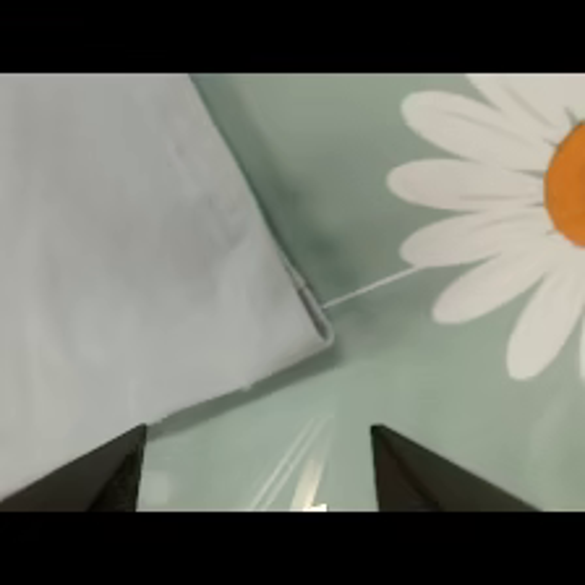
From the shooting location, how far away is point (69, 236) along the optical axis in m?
0.252

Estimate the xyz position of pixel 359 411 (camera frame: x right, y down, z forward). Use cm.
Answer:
(4.0, 3.3, 22.7)

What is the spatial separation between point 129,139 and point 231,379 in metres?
0.102

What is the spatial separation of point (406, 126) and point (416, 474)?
0.102 metres

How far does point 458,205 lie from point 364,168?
1.24 inches

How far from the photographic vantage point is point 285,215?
0.209m

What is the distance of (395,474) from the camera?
173mm

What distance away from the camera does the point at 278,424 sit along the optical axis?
246 millimetres

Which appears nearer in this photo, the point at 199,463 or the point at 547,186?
the point at 547,186

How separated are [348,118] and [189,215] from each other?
69mm

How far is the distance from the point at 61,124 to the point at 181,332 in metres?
0.094

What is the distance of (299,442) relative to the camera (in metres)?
0.245

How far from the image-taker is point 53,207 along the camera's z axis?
0.820 ft

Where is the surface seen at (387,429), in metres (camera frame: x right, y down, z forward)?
(0.042, 0.033, 0.190)

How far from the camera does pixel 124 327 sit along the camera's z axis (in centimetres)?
25.9

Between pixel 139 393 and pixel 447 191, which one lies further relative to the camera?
pixel 139 393

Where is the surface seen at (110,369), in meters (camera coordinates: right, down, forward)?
(-0.066, 0.020, 0.274)

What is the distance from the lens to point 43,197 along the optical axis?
0.250 meters

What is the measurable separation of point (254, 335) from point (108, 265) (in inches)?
2.73

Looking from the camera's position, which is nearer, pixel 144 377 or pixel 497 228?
pixel 497 228

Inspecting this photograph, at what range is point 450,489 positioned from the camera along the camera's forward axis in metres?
0.143
